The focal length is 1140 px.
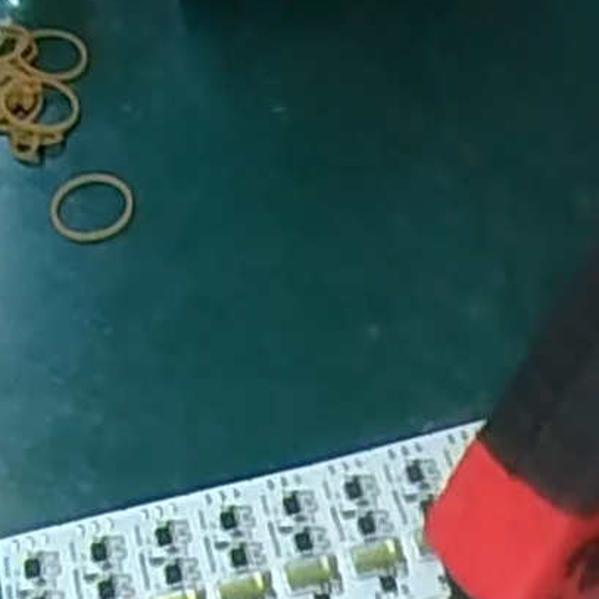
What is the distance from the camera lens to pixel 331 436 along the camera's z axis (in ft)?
1.11

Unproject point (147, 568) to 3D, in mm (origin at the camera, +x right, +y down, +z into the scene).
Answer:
(-41, 72, 308)

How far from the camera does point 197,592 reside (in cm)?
30.4

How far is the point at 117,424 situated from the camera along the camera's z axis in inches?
13.27

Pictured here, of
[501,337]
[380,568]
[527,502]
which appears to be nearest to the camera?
[527,502]

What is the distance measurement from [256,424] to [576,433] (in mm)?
162

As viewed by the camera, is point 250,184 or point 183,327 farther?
point 250,184

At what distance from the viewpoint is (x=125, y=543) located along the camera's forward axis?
312 mm

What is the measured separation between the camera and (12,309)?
0.36 metres

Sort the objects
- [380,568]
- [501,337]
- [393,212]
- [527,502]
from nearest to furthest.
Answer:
[527,502], [380,568], [501,337], [393,212]

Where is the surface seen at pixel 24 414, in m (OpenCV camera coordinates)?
(-0.082, 0.034, 0.339)

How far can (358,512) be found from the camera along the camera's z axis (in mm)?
320

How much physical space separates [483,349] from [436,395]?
0.02 metres

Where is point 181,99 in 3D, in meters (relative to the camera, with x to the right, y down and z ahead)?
(-0.044, -0.075, 0.424)

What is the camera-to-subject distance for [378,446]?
336 millimetres

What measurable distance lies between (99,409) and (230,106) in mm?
138

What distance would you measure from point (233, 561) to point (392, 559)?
1.68 inches

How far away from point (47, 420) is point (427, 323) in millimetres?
122

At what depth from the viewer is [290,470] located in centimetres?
32.8

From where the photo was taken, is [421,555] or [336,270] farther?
[336,270]

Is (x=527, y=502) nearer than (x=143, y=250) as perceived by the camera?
Yes

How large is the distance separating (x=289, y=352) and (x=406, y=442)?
0.05 metres

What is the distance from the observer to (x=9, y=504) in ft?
1.05
